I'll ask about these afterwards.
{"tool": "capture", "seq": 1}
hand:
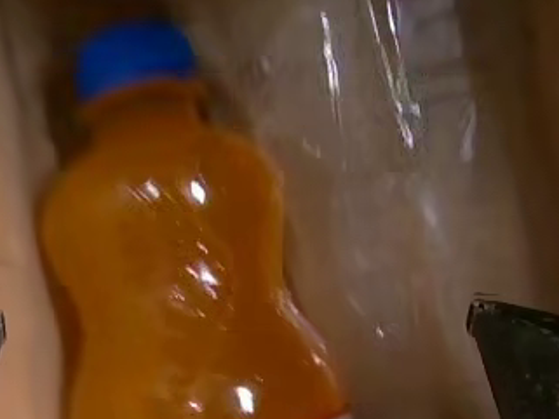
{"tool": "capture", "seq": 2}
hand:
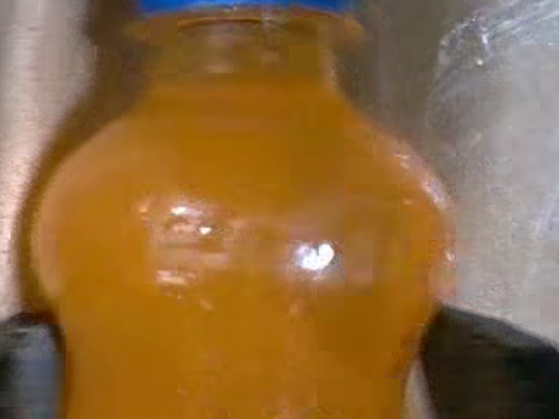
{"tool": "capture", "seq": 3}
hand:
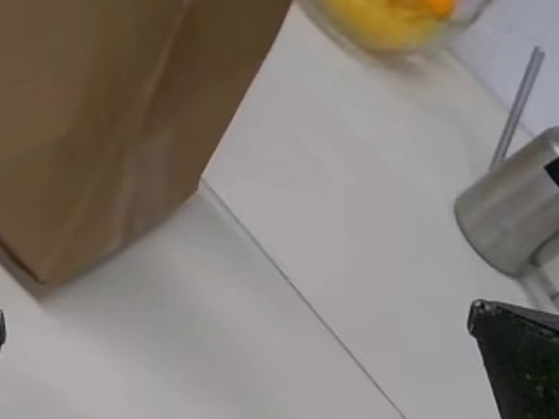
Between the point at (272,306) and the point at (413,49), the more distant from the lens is the point at (413,49).
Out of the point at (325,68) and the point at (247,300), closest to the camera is the point at (247,300).
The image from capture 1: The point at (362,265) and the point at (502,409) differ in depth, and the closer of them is the point at (502,409).
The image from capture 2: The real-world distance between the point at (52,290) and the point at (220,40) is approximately 3.9 cm.
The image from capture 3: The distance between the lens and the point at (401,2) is 60.1 cm.
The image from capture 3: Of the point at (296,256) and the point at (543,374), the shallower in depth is the point at (543,374).
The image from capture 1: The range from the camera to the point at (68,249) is 15.1 cm.
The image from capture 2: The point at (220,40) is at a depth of 9.2 cm.
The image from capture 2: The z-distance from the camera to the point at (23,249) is 8.9 cm.
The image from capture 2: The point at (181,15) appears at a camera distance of 9.0 cm.
